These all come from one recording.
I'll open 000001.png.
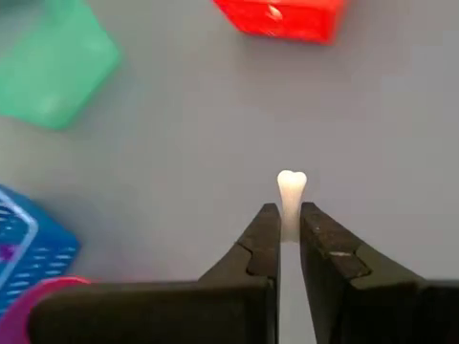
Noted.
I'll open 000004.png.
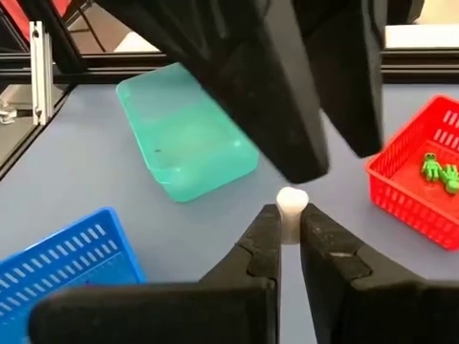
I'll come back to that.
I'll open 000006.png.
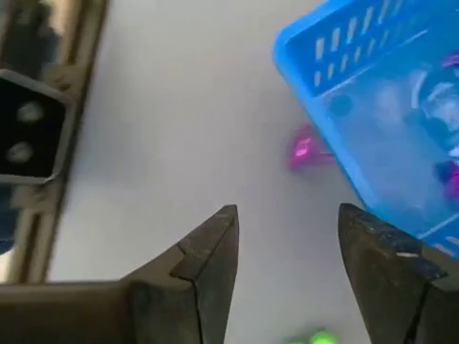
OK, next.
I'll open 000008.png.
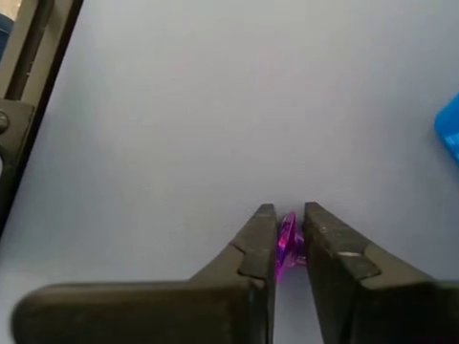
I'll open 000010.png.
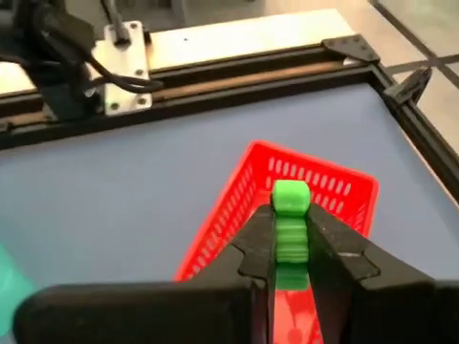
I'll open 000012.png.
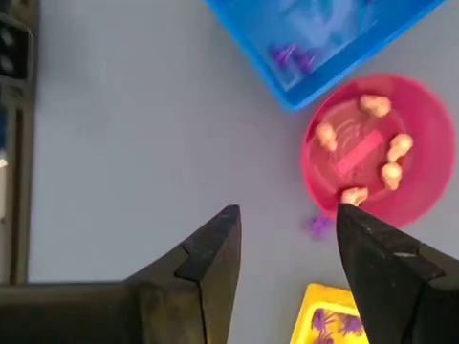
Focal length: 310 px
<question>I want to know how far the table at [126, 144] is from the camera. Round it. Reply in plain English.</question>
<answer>11 in, roughly.</answer>
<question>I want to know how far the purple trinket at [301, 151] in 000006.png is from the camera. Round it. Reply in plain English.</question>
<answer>Depth: 6 in.</answer>
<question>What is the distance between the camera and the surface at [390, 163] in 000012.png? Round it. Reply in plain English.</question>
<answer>The surface at [390, 163] in 000012.png sits about 10 in away.</answer>
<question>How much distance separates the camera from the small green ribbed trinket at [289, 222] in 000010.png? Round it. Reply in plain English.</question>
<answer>Somewhere near 4 in.</answer>
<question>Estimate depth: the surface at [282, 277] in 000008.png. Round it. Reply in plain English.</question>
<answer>The depth is 4 in.</answer>
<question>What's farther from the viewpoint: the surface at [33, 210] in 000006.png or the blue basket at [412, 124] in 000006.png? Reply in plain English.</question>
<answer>The surface at [33, 210] in 000006.png is further away.</answer>
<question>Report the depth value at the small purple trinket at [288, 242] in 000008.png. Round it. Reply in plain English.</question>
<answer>4 in from the camera.</answer>
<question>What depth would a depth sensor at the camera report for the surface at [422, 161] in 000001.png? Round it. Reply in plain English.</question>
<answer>About 8 in from the camera.</answer>
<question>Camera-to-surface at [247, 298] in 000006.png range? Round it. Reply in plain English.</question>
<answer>6 in.</answer>
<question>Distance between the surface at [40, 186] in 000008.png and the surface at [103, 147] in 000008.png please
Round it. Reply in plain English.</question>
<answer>1 in or so.</answer>
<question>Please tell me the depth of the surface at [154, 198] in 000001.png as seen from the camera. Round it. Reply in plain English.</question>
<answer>About 11 in from the camera.</answer>
